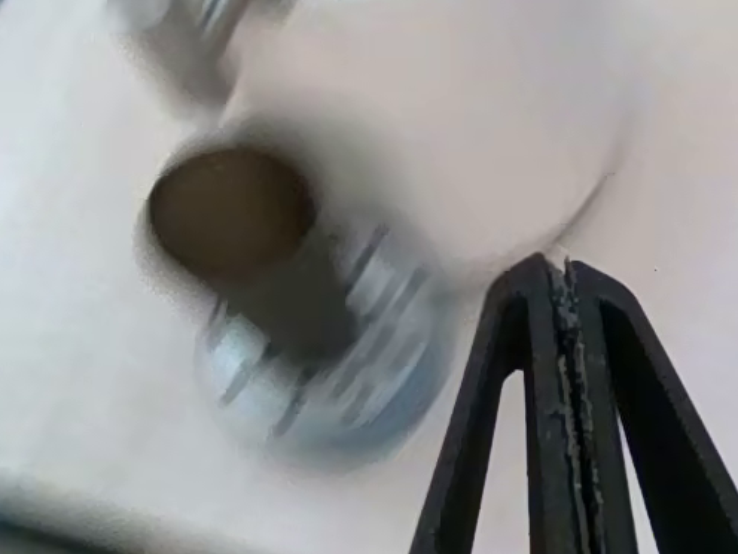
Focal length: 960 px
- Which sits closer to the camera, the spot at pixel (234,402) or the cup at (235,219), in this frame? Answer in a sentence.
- That's the cup at (235,219).
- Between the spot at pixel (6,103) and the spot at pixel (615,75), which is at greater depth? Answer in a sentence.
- That would be the spot at pixel (6,103).
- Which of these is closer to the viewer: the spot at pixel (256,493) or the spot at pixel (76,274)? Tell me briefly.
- Closer: the spot at pixel (256,493)
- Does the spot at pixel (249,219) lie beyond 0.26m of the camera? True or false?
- true
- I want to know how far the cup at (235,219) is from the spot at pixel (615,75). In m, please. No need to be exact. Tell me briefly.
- Somewhere around 0.21m.
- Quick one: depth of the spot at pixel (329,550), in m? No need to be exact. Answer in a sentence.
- Its depth is about 0.49m.
